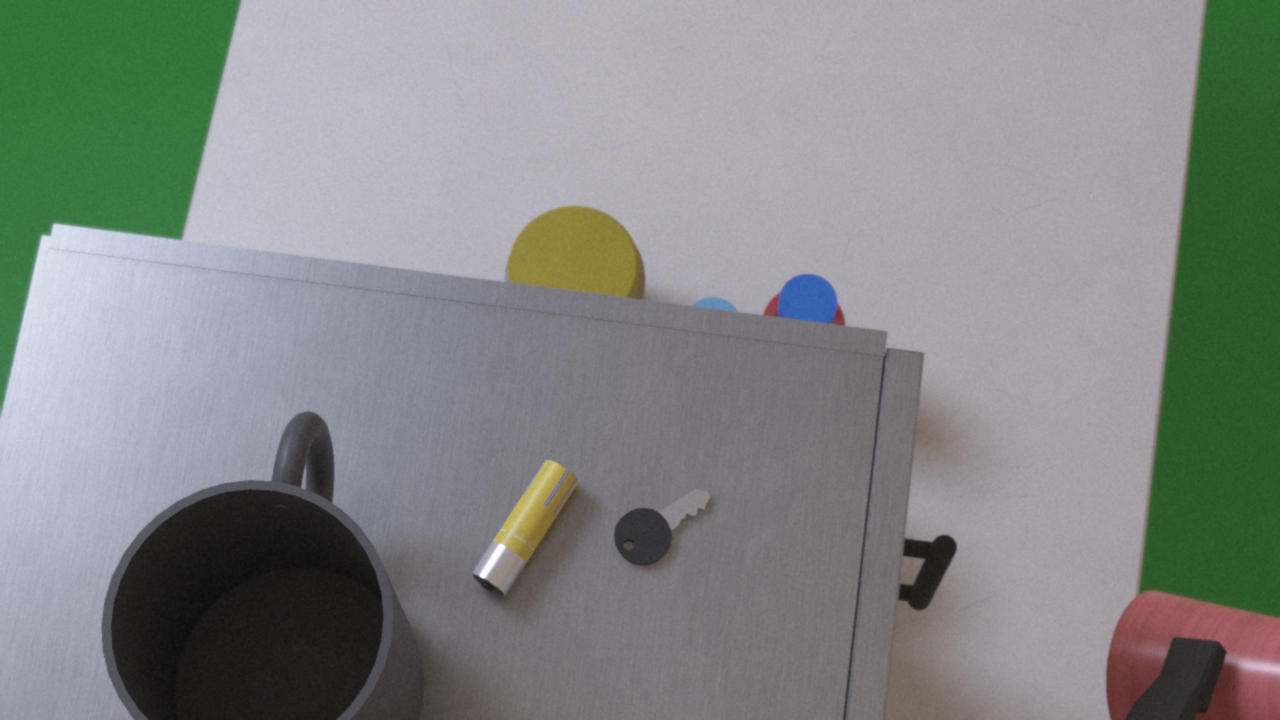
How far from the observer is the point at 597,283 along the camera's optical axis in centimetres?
128.5

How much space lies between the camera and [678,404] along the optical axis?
905mm

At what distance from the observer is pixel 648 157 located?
1418 millimetres

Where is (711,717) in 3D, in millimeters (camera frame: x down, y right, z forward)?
(127, 25, 869)

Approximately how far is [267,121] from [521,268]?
226mm

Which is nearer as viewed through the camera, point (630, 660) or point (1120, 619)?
point (630, 660)

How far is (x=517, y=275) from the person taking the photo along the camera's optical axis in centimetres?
128.7

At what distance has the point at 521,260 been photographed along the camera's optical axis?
1.289 meters

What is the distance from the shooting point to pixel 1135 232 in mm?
1403

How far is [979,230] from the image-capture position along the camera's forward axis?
1.404 m

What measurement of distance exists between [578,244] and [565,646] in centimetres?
44.6

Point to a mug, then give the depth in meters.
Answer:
[261,605], 0.878 meters

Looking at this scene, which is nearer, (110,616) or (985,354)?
(110,616)

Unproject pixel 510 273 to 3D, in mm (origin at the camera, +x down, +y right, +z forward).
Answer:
(-45, -68, 1288)

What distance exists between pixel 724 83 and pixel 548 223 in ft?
0.625

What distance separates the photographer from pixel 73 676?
87.4 cm

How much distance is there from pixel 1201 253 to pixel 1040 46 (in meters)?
0.958

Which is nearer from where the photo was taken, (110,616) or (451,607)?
(110,616)
